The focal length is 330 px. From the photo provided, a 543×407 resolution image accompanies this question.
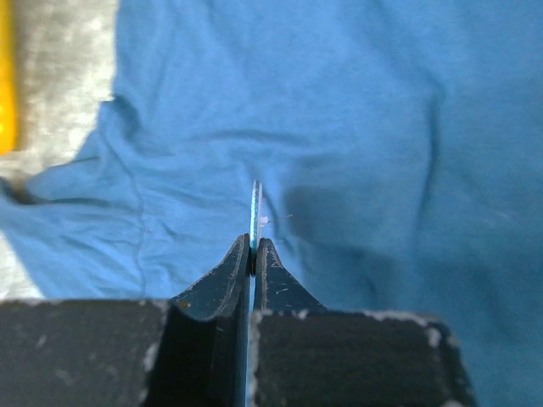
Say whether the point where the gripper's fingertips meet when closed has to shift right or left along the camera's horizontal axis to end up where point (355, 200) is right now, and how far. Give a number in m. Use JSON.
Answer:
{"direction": "right", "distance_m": 0.048}

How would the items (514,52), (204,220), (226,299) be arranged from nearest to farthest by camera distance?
(226,299), (514,52), (204,220)

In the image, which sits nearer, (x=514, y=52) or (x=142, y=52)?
(x=514, y=52)

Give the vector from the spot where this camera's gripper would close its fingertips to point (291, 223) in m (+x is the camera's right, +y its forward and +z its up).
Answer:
(0.017, 0.031, 0.008)

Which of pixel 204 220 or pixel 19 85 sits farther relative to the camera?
pixel 19 85

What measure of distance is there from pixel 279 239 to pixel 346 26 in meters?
0.113

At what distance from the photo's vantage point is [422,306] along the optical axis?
155 millimetres

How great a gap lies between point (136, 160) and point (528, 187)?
0.214m

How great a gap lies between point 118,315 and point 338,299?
0.499ft

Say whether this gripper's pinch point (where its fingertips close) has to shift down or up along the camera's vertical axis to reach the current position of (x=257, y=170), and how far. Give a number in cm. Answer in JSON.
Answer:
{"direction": "up", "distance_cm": 3.7}

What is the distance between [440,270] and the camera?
0.151m

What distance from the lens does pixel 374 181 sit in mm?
160

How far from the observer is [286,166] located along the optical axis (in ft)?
0.588

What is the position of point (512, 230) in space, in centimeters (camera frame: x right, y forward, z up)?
(10.2, 13.8, -1.0)

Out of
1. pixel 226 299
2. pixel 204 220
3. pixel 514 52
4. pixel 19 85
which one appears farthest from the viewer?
pixel 19 85

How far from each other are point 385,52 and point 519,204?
0.089 m

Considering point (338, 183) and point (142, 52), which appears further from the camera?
point (142, 52)

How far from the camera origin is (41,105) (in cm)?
26.9

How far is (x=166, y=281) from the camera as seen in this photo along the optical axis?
0.721ft

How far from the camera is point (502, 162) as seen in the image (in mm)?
138

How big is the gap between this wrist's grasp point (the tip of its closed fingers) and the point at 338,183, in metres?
0.053

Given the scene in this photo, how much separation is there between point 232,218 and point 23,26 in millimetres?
249

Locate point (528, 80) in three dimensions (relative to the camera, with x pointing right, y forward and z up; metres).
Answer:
(0.104, 0.133, 0.051)

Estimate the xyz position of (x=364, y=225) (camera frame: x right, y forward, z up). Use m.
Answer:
(0.046, 0.163, -0.010)

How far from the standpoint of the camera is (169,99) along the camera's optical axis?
0.210m

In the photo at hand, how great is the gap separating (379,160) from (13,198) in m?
0.289

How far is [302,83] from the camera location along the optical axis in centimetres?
17.3
